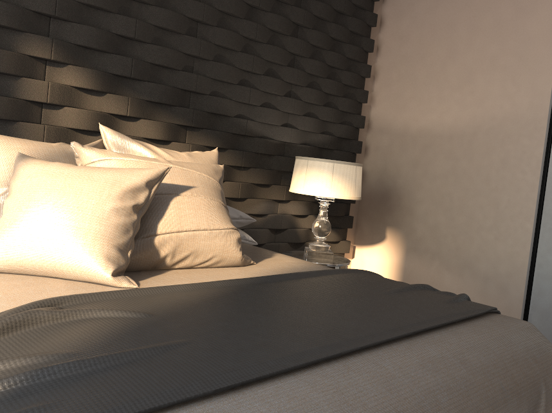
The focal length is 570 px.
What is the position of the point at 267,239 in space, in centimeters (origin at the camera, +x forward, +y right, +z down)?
(387, -5, 23)

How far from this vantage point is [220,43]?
337 centimetres

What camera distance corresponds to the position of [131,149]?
8.16 ft

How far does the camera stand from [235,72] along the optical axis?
3471 millimetres

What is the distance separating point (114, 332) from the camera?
4.37 ft

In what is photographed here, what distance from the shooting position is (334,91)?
410cm

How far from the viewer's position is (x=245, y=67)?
11.5ft

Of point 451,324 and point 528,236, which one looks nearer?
point 451,324

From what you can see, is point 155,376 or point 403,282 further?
point 403,282

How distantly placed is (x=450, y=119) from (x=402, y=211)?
794mm

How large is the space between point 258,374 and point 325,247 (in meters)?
2.41

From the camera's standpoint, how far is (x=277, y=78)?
3.75m

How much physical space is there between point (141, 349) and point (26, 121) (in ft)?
6.06

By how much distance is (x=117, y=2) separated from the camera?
2922mm

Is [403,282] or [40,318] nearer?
[40,318]

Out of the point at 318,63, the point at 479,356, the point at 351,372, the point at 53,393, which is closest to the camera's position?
the point at 53,393

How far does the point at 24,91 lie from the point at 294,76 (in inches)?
67.6

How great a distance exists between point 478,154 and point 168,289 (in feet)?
9.26

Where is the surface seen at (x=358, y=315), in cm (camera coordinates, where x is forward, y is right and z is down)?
(167, 24, 32)

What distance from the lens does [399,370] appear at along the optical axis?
4.53 ft

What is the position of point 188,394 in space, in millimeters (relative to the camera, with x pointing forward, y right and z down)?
(1087, -162, 350)

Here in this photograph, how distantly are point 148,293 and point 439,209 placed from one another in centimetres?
289

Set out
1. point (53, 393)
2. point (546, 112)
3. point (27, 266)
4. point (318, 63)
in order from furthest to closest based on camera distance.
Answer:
1. point (318, 63)
2. point (546, 112)
3. point (27, 266)
4. point (53, 393)
